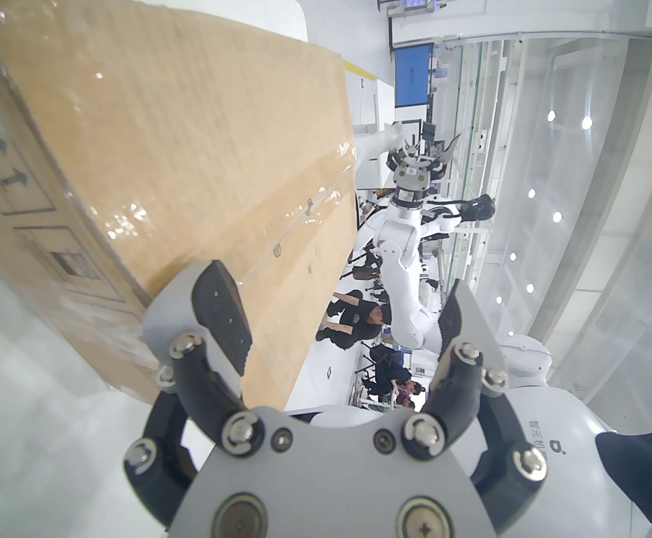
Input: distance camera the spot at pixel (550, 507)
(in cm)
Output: about 29.5 cm
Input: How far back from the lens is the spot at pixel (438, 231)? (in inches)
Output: about 71.1 in
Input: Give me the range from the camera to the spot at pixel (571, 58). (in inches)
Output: about 146.5 in
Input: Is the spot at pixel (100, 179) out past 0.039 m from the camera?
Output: yes
